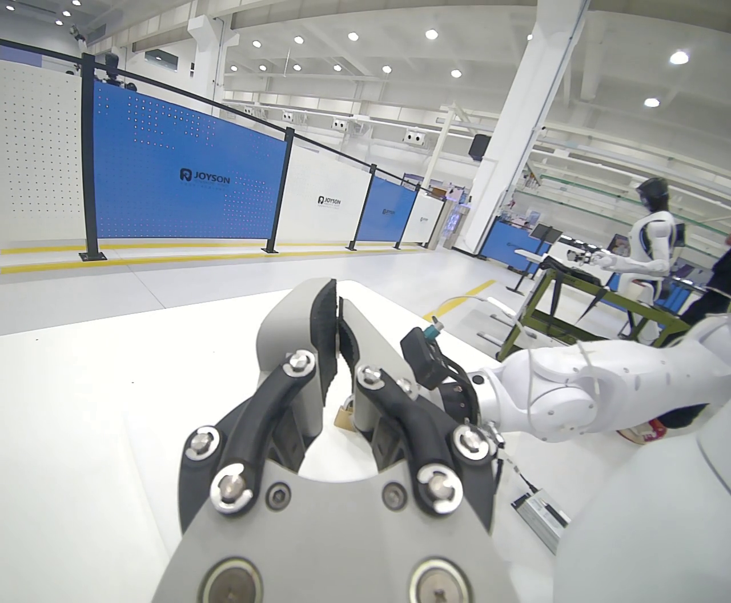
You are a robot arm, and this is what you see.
Q: I'm trying to figure out how much farther back the surface at column 335, row 105 is than the surface at column 127, row 111. Any idea (metres)?
A: 5.59 metres
Q: I'm trying to figure out how much farther back the surface at column 403, row 159 is than the surface at column 267, row 300. Any idea (metres)?
A: 6.53 metres
Q: I'm trying to figure out how much farther back the surface at column 605, row 152 is than the surface at column 266, row 483. Any idea (metres)?
A: 5.43 metres
Q: What's the camera depth reading for the surface at column 277, row 7 (metres)?
A: 5.44 metres
Q: Straight-line distance, the surface at column 266, row 483 to the surface at column 605, row 152 (metres)?
A: 8.56 metres
